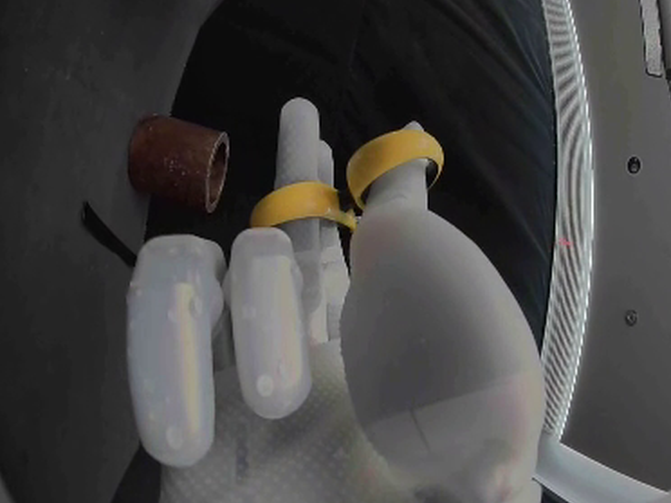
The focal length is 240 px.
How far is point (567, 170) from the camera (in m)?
1.164
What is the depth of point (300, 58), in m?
0.631
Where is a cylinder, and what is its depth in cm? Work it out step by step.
Location: (168, 159)
Opposite edges: (167, 196), (188, 124)
Apparent size = √((188 - 167)² + (196 - 124)²) = 75 px
True size ≈ 7.2 cm
Distance from the camera = focal length × true size / apparent size = 240 × 7.2 / 75 = 23.0 cm
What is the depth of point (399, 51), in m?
0.773
